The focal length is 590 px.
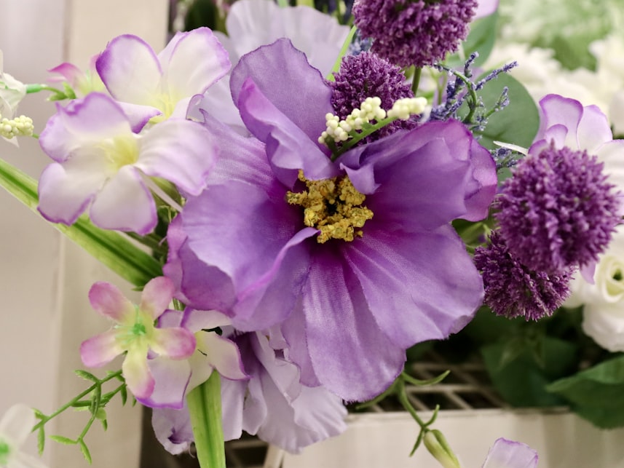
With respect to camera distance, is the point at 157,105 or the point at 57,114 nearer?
the point at 57,114

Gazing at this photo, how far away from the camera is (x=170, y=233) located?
25cm

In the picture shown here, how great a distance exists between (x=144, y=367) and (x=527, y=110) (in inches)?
12.0

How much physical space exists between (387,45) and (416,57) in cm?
1

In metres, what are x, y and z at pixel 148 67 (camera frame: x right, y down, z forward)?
(-0.08, -0.08, 0.27)

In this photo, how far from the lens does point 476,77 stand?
17.4 inches

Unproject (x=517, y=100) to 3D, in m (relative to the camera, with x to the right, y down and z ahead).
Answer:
(0.14, -0.09, 0.41)

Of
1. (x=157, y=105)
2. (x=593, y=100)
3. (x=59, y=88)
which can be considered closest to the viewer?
(x=157, y=105)

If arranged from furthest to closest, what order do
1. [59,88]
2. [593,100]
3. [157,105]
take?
[593,100], [59,88], [157,105]

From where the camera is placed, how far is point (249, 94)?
25cm

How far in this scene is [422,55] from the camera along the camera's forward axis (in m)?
0.27

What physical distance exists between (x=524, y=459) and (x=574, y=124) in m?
0.18

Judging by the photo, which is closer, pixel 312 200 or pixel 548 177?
pixel 548 177

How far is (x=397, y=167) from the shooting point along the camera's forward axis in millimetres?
268

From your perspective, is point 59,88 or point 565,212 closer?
point 565,212

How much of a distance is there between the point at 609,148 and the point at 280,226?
16cm

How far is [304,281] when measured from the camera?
0.87 feet

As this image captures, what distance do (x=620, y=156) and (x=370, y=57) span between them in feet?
0.43

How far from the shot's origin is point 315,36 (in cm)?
40

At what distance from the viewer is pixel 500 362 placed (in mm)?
512

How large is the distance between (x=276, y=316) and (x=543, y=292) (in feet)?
0.41

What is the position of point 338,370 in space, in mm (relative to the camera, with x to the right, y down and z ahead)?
(12, 60, 261)

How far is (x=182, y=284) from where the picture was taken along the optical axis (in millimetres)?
237
